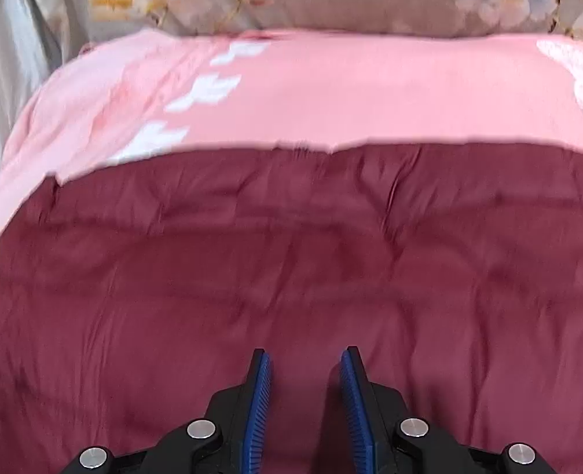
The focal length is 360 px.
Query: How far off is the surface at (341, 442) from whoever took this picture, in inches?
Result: Estimated at 4.1 inches.
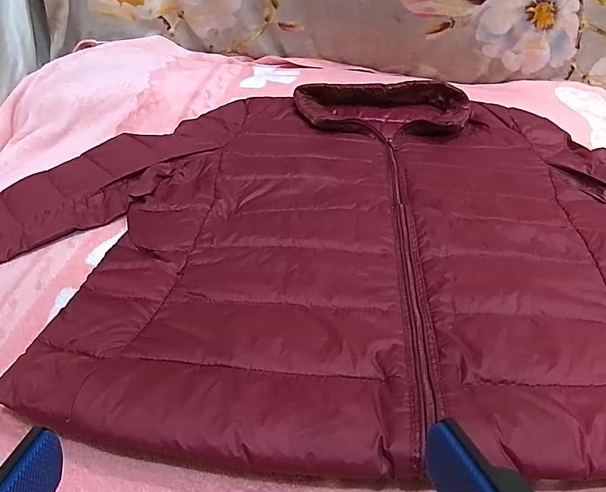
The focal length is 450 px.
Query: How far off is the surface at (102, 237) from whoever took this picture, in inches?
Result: Estimated at 15.4 inches.
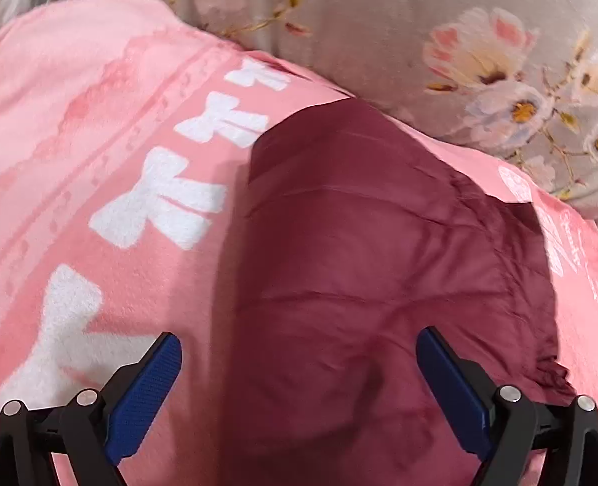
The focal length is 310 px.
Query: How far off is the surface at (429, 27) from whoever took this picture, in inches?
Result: Estimated at 13.8 inches.
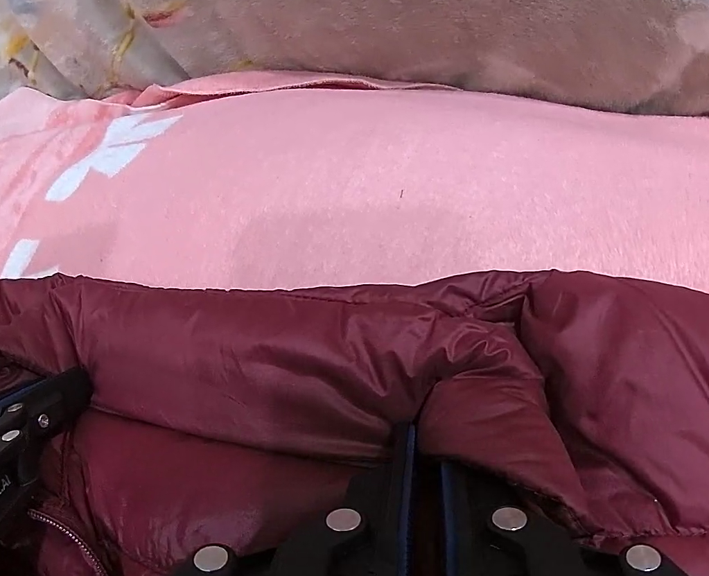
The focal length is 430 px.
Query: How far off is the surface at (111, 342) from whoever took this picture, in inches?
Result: Estimated at 5.7 inches.
